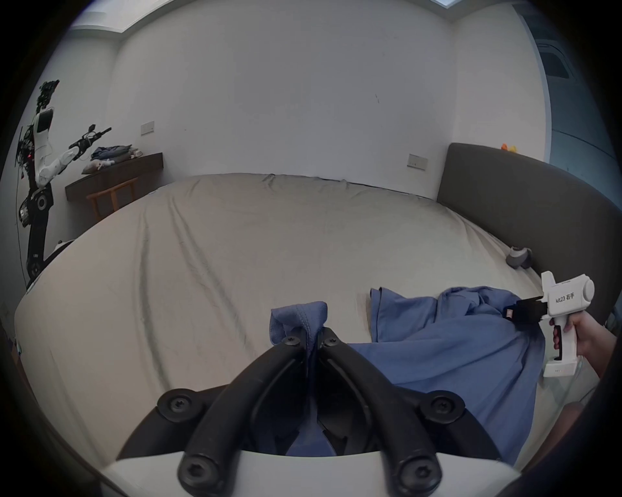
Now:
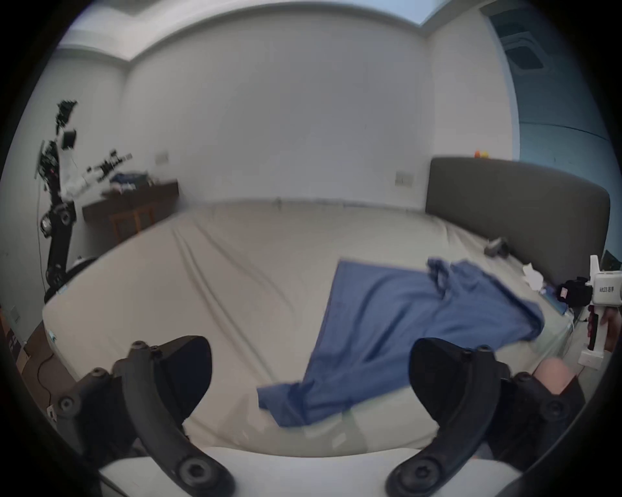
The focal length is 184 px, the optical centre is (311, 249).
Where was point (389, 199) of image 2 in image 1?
[398, 184]
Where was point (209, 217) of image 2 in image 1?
[185, 195]
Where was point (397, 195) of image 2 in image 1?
[408, 180]
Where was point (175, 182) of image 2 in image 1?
[160, 155]
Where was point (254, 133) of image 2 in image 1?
[247, 99]
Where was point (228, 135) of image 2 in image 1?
[218, 102]
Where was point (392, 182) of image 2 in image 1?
[403, 165]
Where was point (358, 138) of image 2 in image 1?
[369, 111]
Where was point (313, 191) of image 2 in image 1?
[312, 167]
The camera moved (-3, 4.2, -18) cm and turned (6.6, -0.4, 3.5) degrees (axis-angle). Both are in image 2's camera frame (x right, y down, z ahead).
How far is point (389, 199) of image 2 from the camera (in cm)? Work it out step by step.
In image 1: (398, 184)
Lens distortion: too large to triangulate
Estimated depth ≈ 145.0 cm
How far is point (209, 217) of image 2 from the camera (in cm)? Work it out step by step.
In image 1: (185, 195)
Lens distortion: too large to triangulate
Estimated depth ≈ 94.7 cm
